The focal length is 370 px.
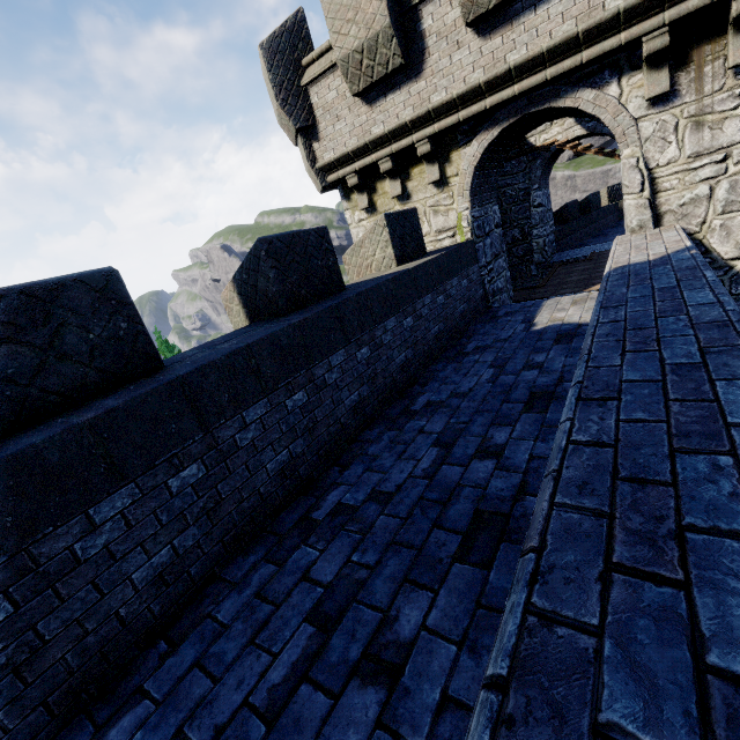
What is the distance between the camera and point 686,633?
3.26ft

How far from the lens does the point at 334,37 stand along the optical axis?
7449mm

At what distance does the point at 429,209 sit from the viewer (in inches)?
349

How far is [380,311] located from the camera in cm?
535

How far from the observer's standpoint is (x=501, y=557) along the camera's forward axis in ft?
8.37

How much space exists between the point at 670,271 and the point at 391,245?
4.22 metres

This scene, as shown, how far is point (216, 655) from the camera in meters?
2.49

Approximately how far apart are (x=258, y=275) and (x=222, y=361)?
70.9 inches

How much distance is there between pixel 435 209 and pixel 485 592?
27.3ft

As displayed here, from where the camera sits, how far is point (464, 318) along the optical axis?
7.81 meters

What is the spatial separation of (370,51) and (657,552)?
9.21m

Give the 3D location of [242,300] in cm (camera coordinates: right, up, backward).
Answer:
(-176, 96, -510)

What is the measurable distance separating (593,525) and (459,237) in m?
8.15

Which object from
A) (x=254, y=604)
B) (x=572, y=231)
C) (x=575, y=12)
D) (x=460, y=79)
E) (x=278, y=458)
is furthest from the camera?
(x=572, y=231)

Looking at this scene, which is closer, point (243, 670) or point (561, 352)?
point (243, 670)

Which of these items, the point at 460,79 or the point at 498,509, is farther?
the point at 460,79

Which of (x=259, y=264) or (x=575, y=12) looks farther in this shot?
(x=575, y=12)

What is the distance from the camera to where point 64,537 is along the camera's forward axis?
2387 mm

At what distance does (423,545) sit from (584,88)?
26.2 feet

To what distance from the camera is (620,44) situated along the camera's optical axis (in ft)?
19.1

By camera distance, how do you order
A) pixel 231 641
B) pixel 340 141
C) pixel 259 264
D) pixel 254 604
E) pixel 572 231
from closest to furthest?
pixel 231 641, pixel 254 604, pixel 259 264, pixel 340 141, pixel 572 231

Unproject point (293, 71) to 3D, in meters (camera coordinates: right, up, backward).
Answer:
(-1.79, 6.94, -8.59)

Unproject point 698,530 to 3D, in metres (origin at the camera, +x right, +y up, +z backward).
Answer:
(1.11, -0.54, -1.25)
